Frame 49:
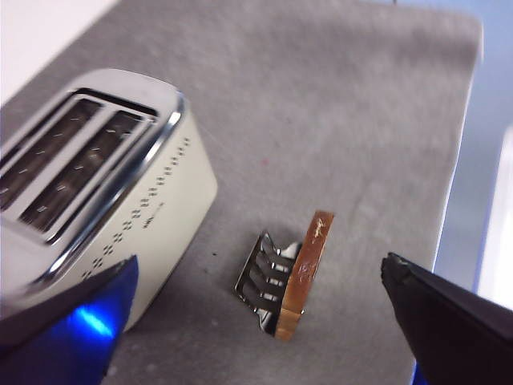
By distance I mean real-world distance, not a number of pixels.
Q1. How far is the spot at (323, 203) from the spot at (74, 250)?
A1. Around 30.8 cm.

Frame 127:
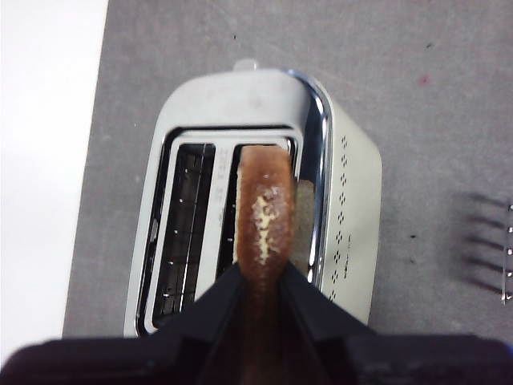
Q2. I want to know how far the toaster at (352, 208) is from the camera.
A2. Around 27.4 cm.

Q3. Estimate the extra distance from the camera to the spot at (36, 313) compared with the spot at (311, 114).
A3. Around 33.6 cm.

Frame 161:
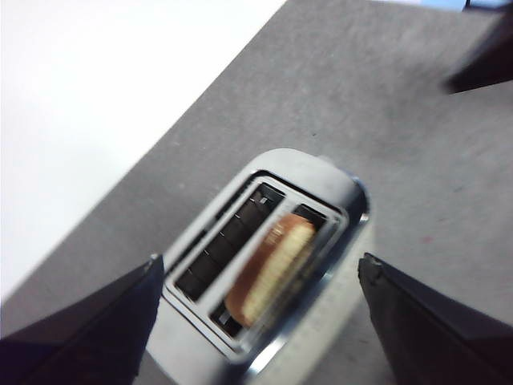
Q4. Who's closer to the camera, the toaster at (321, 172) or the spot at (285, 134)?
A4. The toaster at (321, 172).

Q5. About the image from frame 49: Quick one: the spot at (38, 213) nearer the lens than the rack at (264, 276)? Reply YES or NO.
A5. YES.

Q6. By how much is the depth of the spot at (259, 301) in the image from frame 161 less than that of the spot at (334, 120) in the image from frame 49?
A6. 26.2 cm.

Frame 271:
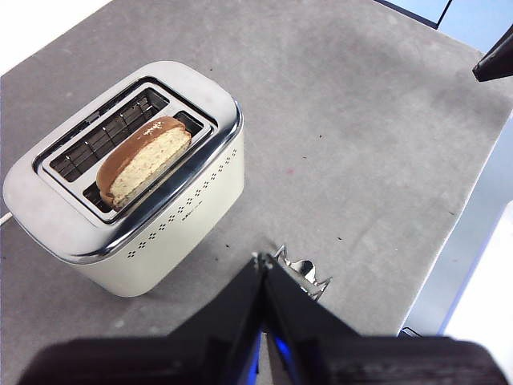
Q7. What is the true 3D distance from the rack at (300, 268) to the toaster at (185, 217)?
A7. Around 18.7 cm.

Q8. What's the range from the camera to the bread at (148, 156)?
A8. Around 36.0 cm.

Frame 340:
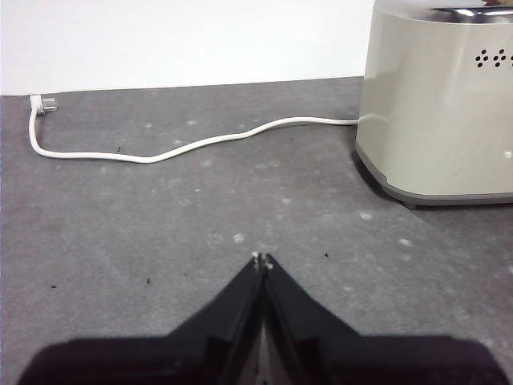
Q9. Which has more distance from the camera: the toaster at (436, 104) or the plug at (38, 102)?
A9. The plug.

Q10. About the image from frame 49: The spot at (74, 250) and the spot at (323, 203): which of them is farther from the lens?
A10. The spot at (323, 203).

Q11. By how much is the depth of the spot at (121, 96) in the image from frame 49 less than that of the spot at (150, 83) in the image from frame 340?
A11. 34.5 cm.

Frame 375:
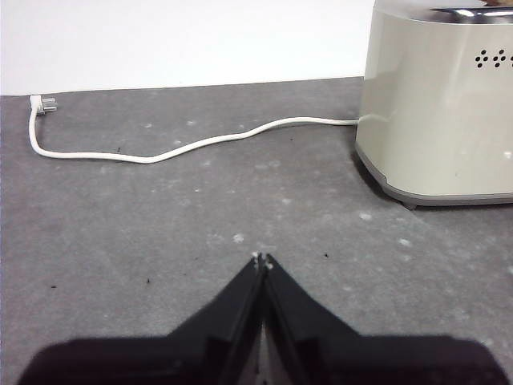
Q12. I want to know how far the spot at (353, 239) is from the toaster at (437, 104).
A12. Around 13.0 cm.

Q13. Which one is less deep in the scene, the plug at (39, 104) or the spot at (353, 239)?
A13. The spot at (353, 239).

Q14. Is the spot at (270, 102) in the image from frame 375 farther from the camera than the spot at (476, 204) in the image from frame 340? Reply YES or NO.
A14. YES.

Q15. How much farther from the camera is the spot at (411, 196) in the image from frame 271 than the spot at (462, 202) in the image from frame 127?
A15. 23.2 cm.

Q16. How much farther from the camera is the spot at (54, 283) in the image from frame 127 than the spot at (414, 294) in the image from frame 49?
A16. 49.5 cm.

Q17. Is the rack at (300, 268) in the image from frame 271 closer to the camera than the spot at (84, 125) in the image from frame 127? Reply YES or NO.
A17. YES.

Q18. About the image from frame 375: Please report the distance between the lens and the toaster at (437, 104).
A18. Around 29.3 cm.

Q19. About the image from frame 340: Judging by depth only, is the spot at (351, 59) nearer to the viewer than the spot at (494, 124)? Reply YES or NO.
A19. NO.

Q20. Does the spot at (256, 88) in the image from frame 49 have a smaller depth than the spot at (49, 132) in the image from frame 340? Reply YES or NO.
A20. NO.

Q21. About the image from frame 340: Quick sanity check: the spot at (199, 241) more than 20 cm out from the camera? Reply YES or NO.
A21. YES.

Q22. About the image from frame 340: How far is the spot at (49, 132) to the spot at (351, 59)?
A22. Around 57.5 cm.

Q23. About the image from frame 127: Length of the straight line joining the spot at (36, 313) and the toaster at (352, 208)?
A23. Around 54.3 cm.

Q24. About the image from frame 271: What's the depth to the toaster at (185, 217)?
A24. Around 41.8 cm.

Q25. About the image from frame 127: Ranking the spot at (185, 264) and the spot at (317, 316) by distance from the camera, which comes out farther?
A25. The spot at (185, 264).

